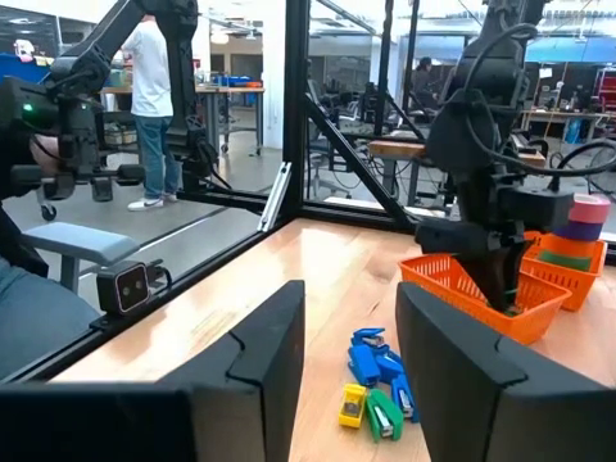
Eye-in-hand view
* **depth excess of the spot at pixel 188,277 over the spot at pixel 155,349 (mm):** 134
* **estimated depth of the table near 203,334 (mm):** 437
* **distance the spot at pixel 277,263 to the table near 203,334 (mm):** 199
